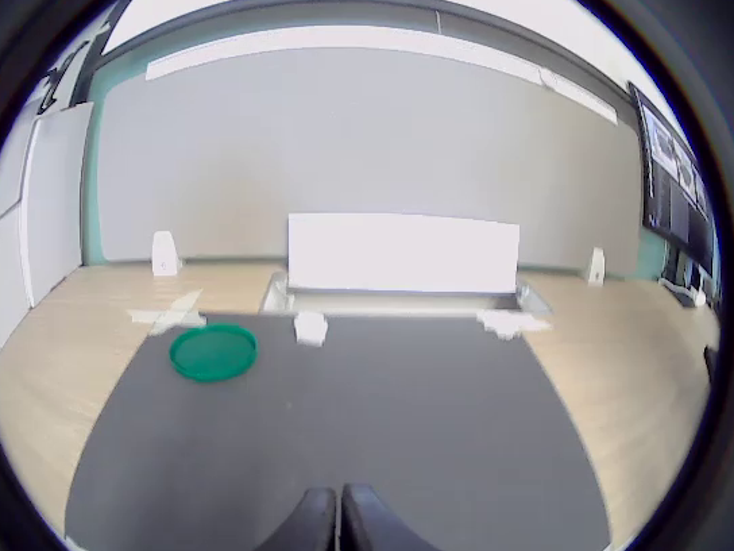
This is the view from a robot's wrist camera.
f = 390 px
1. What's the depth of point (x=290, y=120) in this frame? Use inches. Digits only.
17.0
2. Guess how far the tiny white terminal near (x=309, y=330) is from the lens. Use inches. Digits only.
14.1
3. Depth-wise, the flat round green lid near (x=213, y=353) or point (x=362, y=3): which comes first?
flat round green lid near (x=213, y=353)
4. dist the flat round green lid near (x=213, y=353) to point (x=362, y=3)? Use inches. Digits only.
19.7
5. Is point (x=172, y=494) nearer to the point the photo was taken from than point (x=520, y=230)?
Yes.
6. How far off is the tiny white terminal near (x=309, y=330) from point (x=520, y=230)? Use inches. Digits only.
13.0
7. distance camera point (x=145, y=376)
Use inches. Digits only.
10.7
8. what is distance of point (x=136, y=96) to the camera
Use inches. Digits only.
15.0
